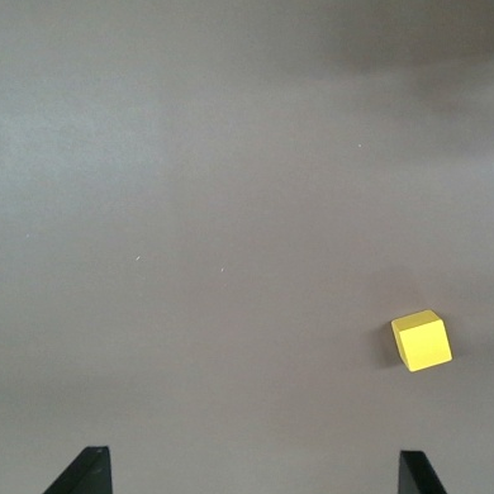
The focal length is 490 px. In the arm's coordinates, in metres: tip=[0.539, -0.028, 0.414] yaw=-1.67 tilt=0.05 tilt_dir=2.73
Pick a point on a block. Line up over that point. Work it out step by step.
Block: at (421, 342)
Going straight down, the gripper lands at: (285, 275)
Offset right in the image ≈ 0.151 m
Offset up in the image ≈ -0.069 m
Image right, in the arm's axes = (cos(yaw), sin(yaw)) = (cos(-1.67), sin(-1.67)) = (-0.099, -0.995)
Image up, in the arm's axes = (-sin(yaw), cos(yaw)) = (0.995, -0.099)
Move = offset right · image right + offset up · image up = 0.151 · (-0.099, -0.995) + (-0.069) · (0.995, -0.099) = (-0.084, -0.143) m
Target = tip + move = (0.539, -0.028) + (-0.084, -0.143) = (0.455, -0.171) m
Length of the move = √((-0.084)² + (-0.143)²) = 0.166 m
Lined up before the move (within 0.02 m)? 0.166 ≥ 0.02, so no
